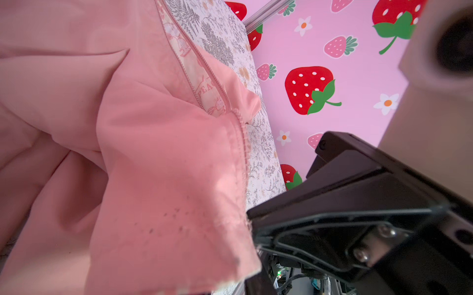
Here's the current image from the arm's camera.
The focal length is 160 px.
tool-frame planar fingertip move to the zipper teeth at pixel 209,69:
Left: 0.030 m / up: 0.084 m.
forward distance from the fingertips along the gripper's pointing direction to the zipper teeth at pixel 209,69:
0.237 m.
